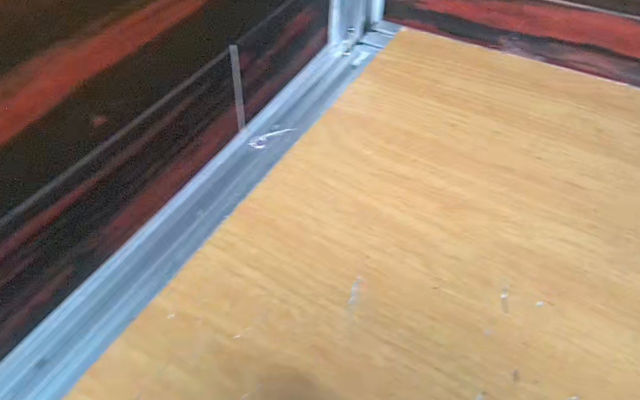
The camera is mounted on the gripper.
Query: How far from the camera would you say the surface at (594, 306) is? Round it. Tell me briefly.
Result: The surface at (594, 306) appears at a camera distance of 0.25 m.
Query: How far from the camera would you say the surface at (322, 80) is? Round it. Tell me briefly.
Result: The surface at (322, 80) appears at a camera distance of 0.44 m.
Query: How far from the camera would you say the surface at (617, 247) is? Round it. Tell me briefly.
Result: The surface at (617, 247) appears at a camera distance of 0.28 m.
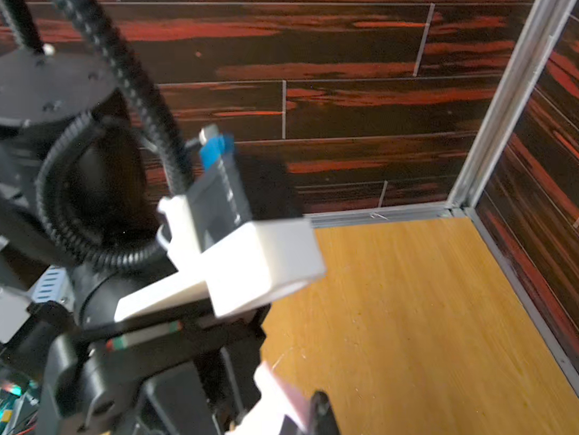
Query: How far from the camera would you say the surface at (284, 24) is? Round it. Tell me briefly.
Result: The surface at (284, 24) appears at a camera distance of 0.53 m.
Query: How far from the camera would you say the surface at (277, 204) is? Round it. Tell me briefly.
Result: The surface at (277, 204) appears at a camera distance of 0.12 m.
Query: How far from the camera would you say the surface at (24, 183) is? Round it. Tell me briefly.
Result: The surface at (24, 183) appears at a camera distance of 0.16 m.
